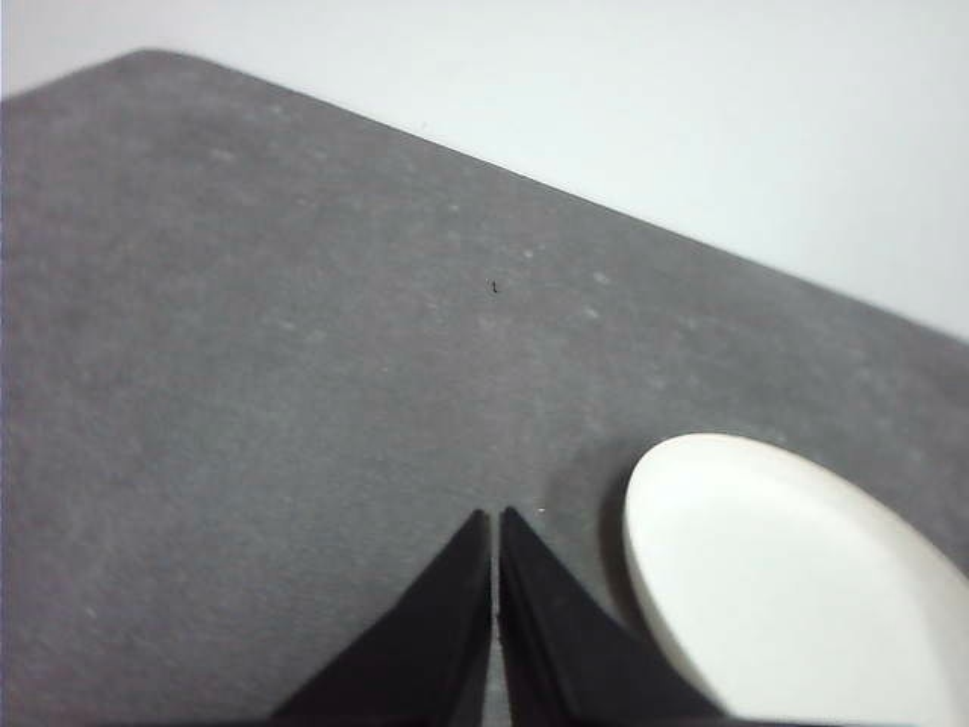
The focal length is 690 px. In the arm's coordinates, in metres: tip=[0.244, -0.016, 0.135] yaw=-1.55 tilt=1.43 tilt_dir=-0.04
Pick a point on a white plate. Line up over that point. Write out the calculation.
White plate: at (788, 592)
Going straight down, the gripper lands: below the image
Gap right in the image ≈ 0.183 m
Gap up in the image ≈ 0.133 m
Image right, in the arm's axes = (cos(yaw), sin(yaw)) = (cos(-1.55), sin(-1.55)) = (0.021, -1.000)
Image up, in the arm's axes = (-sin(yaw), cos(yaw)) = (1.000, 0.021)
Move = gap right * image right + gap up * image up = 0.183 * (0.021, -1.000) + 0.133 * (1.000, 0.021) = (0.137, -0.180) m
Target = tip + move = (0.244, -0.016) + (0.137, -0.180) = (0.381, -0.196) m
Length of the move = sqrt(0.137^2 + (-0.180)^2) = 0.226 m
Lined up to begin with (within 0.02 m)? 0.226 >= 0.02, so no
